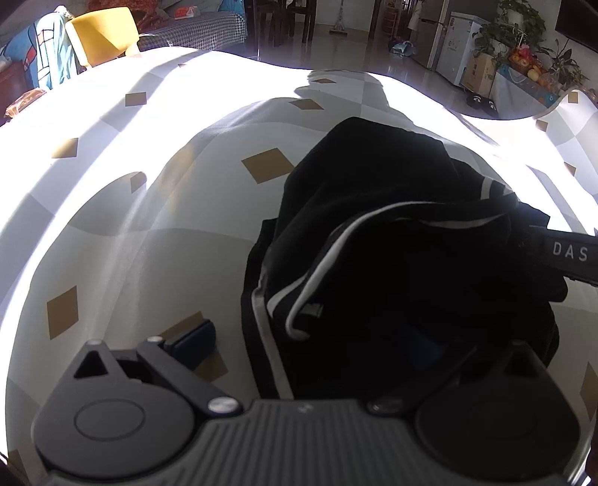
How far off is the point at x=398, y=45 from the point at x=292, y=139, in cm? 358.7 cm
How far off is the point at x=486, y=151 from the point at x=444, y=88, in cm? 205.1 cm
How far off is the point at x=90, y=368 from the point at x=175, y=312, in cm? 9.7 cm
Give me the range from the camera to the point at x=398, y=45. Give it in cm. 257.4 cm
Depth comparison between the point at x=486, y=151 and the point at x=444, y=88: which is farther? the point at x=444, y=88
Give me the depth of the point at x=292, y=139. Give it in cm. 29.4 cm
